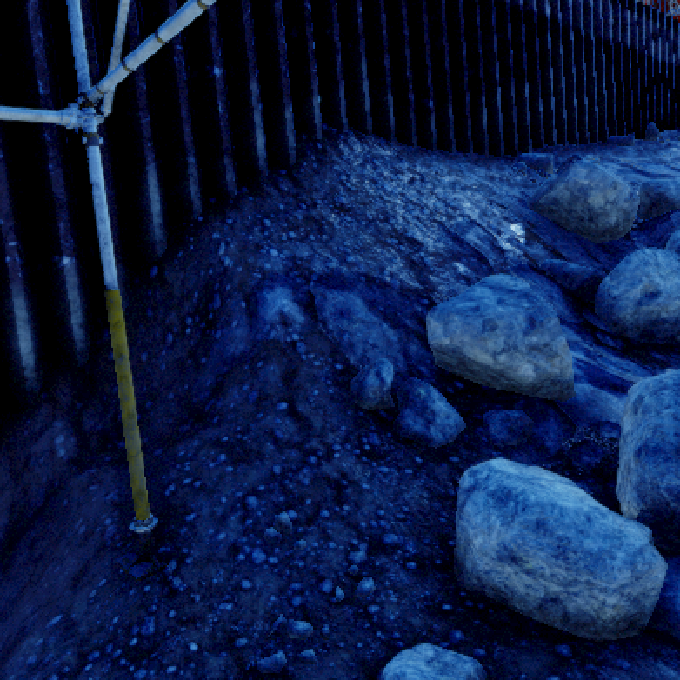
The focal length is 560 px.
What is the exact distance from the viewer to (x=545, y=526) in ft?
8.74

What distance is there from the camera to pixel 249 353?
4.95 m

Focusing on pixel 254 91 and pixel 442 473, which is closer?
pixel 442 473

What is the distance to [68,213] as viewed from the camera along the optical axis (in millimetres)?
4990

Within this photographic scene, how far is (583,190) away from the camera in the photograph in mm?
7160

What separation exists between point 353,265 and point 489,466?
321cm

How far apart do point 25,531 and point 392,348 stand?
3.42 metres

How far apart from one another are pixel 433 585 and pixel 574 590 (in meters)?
0.78

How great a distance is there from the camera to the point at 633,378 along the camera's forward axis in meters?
5.24

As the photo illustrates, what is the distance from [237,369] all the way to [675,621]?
3329mm

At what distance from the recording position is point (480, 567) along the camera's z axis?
287cm

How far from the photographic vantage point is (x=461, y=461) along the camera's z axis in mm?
4124

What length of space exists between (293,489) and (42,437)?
7.94ft

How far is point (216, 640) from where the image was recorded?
2.86m

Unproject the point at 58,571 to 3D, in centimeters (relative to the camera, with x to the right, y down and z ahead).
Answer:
(-194, 159, 361)

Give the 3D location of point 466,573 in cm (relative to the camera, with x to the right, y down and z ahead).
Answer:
(62, 119, 301)

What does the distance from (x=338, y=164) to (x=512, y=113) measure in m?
5.06

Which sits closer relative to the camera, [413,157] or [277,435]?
[277,435]

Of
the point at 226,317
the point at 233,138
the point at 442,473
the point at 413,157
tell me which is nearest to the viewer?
the point at 442,473

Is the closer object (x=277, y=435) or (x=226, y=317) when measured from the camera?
(x=277, y=435)

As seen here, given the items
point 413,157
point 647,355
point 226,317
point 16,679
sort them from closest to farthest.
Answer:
point 16,679
point 226,317
point 647,355
point 413,157

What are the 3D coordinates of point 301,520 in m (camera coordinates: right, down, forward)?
(-0.27, 1.15, 3.58)

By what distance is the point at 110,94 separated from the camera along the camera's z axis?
2886 mm
